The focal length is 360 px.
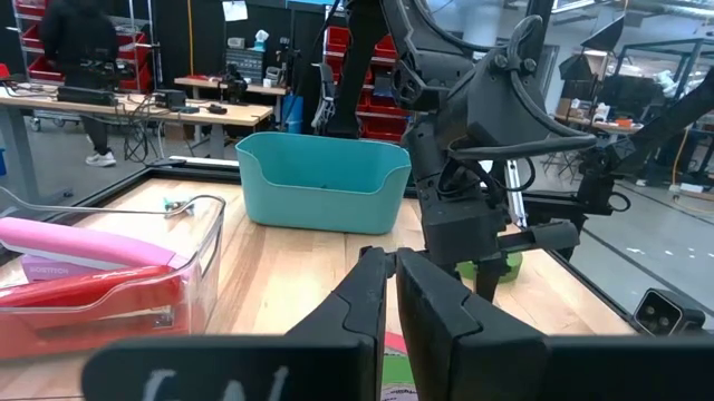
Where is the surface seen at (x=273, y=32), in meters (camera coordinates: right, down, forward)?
(-0.817, -1.625, 3.404)

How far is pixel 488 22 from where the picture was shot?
3.945 metres

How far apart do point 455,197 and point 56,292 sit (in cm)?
33.8

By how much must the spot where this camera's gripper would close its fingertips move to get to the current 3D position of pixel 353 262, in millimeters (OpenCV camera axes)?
(-20, 60, 384)

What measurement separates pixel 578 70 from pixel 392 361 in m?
4.510

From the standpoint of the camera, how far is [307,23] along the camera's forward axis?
11.124 feet

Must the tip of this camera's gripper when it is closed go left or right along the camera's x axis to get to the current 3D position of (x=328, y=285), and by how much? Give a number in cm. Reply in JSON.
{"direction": "left", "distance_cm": 4.8}

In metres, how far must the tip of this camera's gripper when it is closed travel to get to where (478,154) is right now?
0.179

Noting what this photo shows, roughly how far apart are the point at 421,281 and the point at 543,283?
0.483 metres

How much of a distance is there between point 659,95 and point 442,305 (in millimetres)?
5391

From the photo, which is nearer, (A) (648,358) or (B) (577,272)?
(A) (648,358)

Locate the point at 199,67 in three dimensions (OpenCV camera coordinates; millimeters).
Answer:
(-1591, -1354, 3546)

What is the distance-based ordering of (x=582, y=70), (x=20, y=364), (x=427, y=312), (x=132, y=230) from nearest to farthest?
(x=427, y=312) < (x=20, y=364) < (x=132, y=230) < (x=582, y=70)

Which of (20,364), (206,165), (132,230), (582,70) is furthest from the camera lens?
(582,70)

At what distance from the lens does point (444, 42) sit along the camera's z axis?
1.152 feet

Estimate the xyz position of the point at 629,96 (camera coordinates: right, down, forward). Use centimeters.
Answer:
(310.5, -124.3, 411.2)

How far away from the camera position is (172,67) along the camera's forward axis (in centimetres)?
369.7

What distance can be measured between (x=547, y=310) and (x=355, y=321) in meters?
0.446

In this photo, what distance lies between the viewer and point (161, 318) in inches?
12.60

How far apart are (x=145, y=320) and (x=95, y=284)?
1.98 inches

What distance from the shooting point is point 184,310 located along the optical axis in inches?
12.91

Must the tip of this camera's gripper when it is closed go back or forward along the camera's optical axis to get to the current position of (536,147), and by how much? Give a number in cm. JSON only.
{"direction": "forward", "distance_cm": 13.4}

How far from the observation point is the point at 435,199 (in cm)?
31.4

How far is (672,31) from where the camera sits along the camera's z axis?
432.9cm

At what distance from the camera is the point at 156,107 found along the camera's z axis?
6.605 feet

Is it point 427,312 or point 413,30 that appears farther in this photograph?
point 413,30

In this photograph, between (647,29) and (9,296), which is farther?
(647,29)
